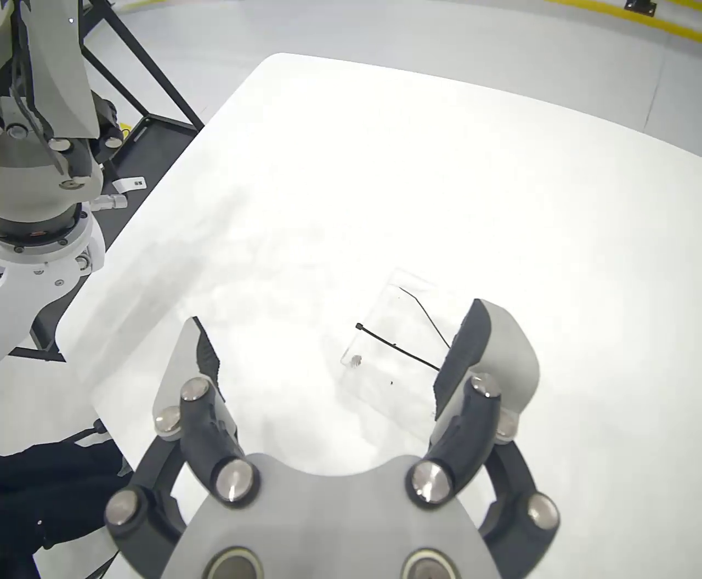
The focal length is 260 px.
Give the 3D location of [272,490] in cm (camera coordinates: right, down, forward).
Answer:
(-1.4, 4.2, 5.2)

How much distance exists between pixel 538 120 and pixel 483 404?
0.351 m

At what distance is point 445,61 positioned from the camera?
1.104m

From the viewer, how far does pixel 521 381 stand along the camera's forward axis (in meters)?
0.077

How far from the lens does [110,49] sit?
2.116 meters

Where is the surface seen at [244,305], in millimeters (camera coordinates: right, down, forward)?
(-112, 25, 299)

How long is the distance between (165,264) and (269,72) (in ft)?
1.188

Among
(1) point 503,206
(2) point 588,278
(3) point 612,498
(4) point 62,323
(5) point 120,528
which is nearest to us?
(5) point 120,528

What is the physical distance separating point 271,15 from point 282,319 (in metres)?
2.237

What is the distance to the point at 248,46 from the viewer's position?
1.536 m

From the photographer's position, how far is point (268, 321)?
28.6 cm

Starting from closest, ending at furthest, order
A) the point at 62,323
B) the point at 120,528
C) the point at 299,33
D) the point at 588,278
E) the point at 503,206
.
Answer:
the point at 120,528 → the point at 588,278 → the point at 503,206 → the point at 62,323 → the point at 299,33

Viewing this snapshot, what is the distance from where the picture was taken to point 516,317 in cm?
22.8

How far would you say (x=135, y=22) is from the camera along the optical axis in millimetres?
2226

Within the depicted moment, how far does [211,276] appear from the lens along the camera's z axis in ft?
1.056

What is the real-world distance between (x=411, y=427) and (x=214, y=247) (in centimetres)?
29.9

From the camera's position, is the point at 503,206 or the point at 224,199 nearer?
the point at 503,206

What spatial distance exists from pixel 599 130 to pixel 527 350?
33.5cm

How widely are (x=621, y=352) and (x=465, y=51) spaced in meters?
1.431

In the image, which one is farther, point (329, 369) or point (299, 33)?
point (299, 33)

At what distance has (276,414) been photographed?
0.251 m

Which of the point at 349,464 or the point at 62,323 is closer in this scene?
the point at 349,464

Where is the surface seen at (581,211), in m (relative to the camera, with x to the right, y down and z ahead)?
(0.228, -0.069, 0.241)
